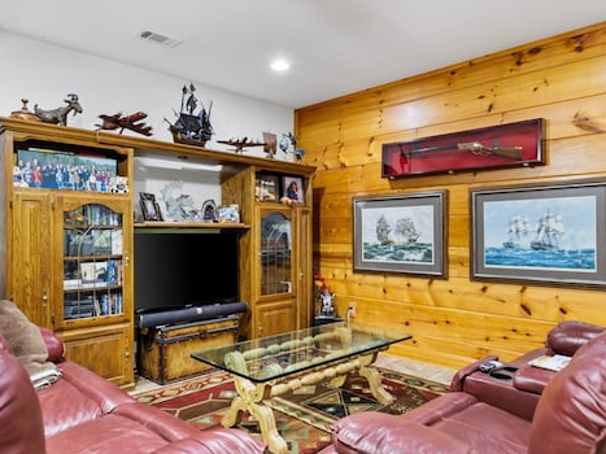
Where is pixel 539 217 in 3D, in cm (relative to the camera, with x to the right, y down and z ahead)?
(178, -7, 351)

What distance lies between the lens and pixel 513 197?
12.0ft

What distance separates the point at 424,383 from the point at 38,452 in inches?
127

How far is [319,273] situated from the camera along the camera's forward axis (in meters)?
5.08

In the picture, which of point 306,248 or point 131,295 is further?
point 306,248

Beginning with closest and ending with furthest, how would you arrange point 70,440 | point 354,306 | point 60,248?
point 70,440 < point 60,248 < point 354,306

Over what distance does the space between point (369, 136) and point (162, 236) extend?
2229 mm

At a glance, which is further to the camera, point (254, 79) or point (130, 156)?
point (254, 79)

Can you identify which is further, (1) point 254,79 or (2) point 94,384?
(1) point 254,79

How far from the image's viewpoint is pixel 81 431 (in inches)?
69.7

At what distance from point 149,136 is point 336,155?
6.37 ft

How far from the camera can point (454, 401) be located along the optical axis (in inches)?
81.6

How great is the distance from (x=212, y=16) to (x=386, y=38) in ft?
4.18

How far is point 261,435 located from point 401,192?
2.60 meters

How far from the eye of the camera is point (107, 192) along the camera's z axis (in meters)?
3.41

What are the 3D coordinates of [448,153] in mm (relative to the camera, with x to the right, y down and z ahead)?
(1252, -630, 4013)

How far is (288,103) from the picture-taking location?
5117 mm

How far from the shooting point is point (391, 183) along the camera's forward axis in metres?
4.47

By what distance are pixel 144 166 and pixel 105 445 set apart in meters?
2.83

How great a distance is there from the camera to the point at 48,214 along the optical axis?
313 centimetres

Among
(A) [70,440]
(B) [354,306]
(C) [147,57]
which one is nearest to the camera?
(A) [70,440]

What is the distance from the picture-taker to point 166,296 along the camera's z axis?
3844 millimetres

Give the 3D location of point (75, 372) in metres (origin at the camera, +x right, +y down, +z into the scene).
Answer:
(-1.21, 0.78, 2.42)
